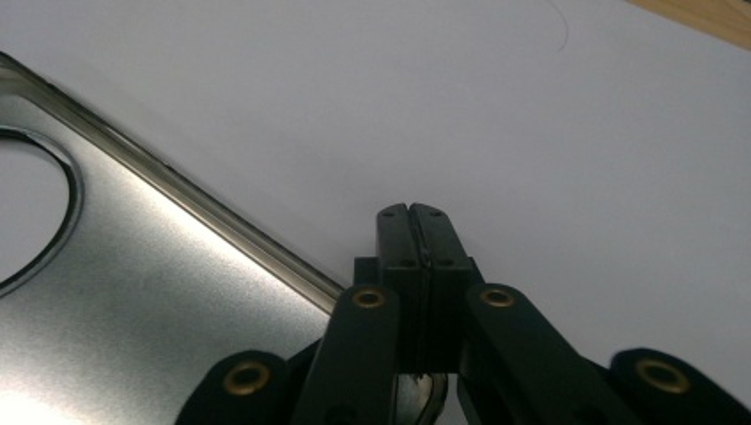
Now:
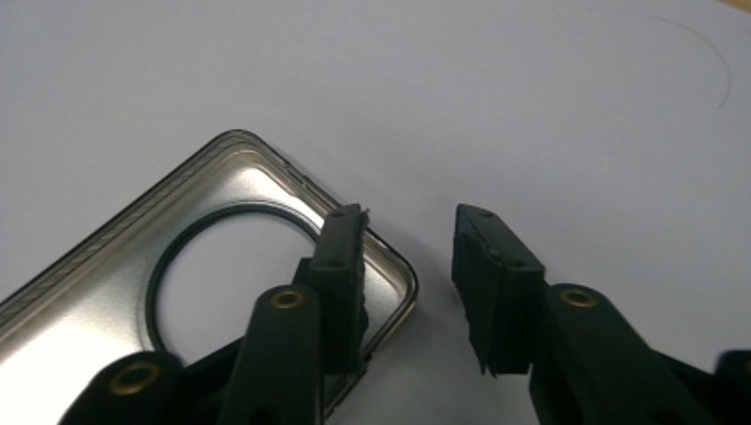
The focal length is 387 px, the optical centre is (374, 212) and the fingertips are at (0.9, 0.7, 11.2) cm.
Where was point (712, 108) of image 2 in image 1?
[555, 51]
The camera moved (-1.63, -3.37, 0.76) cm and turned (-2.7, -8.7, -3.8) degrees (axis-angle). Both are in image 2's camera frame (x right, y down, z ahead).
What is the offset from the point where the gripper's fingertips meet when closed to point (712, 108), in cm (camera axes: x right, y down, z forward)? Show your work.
In image 1: (555, 51)
Lens distortion: small
Corrected for the turn = (555, 51) rotated by (2.7, 8.7, 3.8) degrees = (650, 29)
Disparity in y = 29 − 108 = -79 px
Pixels from centre = 29 − 212 = -183 px
Depth = (focal length × move down − pixels from centre × move ahead) ÷ disparity = (387 × (-3.37) − (-183) × 0.76) ÷ (-79) = (-1304.19 − (-139.08)) ÷ (-79) = -1165.11 ÷ (-79) = 14.7 cm
Right of the camera ≈ 13.0 cm
Down from the camera ≈ -4.0 cm
Offset = (right, down, depth) − fingertips = (13.0, -4.0, 14.7) − (0.9, 0.7, 11.2) = (12.1, -4.7, 3.5) cm
Would the fingertips close on that exact spot? no
